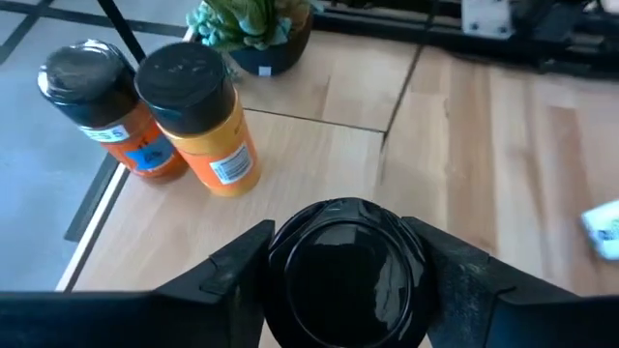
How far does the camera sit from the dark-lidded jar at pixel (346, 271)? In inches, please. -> 3.1 inches
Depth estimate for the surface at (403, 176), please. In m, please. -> 0.302 meters
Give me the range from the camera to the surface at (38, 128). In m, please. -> 1.269 meters
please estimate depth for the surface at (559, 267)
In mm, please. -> 265 millimeters
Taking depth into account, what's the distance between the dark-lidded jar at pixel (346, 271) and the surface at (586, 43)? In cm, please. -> 43.4 centimeters
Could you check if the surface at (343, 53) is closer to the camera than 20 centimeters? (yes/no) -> no
